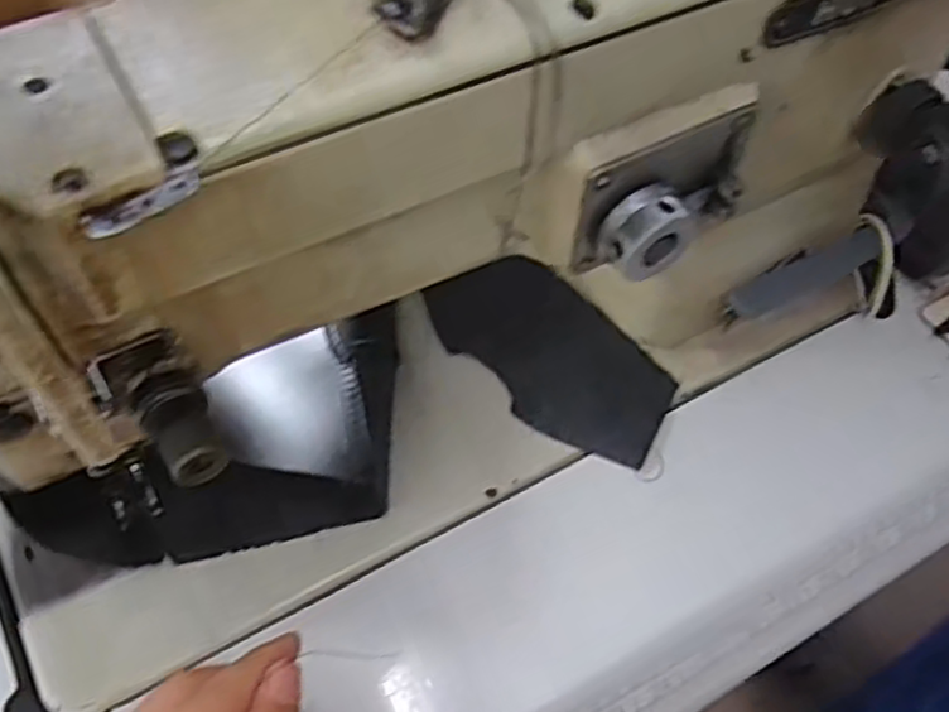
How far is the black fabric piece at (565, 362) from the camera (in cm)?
46.5
